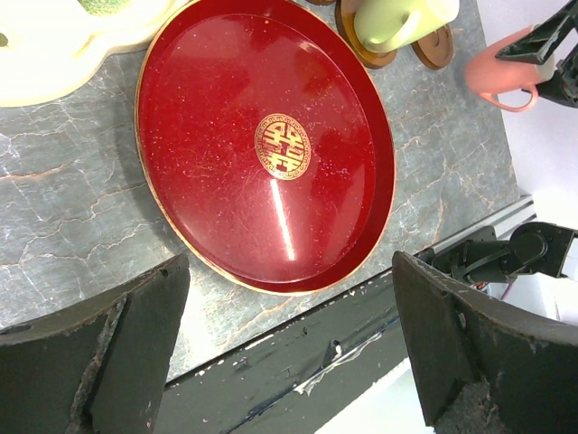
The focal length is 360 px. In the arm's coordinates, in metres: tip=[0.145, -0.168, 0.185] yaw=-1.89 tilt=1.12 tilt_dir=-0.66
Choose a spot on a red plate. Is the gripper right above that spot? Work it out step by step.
Red plate: pixel (265, 148)
Spot straight below the gripper: (167, 267)
Gap right in the picture ≈ 0.091 m
Gap up in the picture ≈ 0.120 m
Picture right, in the arm's axes = (cos(yaw), sin(yaw)) = (cos(-1.89), sin(-1.89)) = (-0.314, -0.949)
Picture up, in the arm's axes = (-sin(yaw), cos(yaw)) = (0.949, -0.314)
Move = gap right * picture right + gap up * picture up = 0.091 * (-0.314, -0.949) + 0.120 * (0.949, -0.314) = (0.085, -0.124) m
Goal = tip + move = (0.145, -0.168) + (0.085, -0.124) = (0.230, -0.292) m
Distance to move = sqrt(0.085^2 + (-0.124)^2) = 0.150 m
Lined up (within 0.02 m)? 0.150 >= 0.02, so no
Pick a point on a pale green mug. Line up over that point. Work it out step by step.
Pale green mug: pixel (388, 24)
Spot straight below the gripper: (167, 267)
Gap right in the picture ≈ 0.216 m
Gap up in the picture ≈ 0.277 m
Picture right, in the arm's axes = (cos(yaw), sin(yaw)) = (cos(-1.89), sin(-1.89)) = (-0.314, -0.949)
Picture up, in the arm's axes = (-sin(yaw), cos(yaw)) = (0.949, -0.314)
Move = gap right * picture right + gap up * picture up = 0.216 * (-0.314, -0.949) + 0.277 * (0.949, -0.314) = (0.195, -0.292) m
Goal = tip + move = (0.145, -0.168) + (0.195, -0.292) = (0.340, -0.460) m
Distance to move = sqrt(0.195^2 + (-0.292)^2) = 0.351 m
Already lined up (within 0.02 m)? 0.351 >= 0.02, so no
